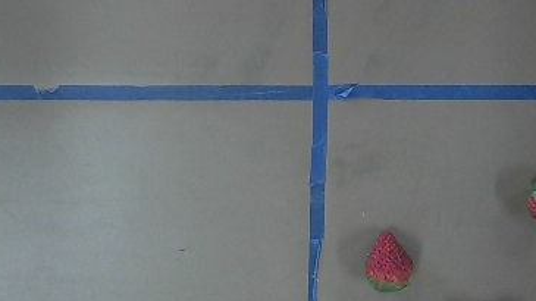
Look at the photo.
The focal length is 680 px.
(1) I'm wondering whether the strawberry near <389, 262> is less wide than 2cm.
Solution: No
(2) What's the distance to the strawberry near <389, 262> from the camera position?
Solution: Roughly 0.45m
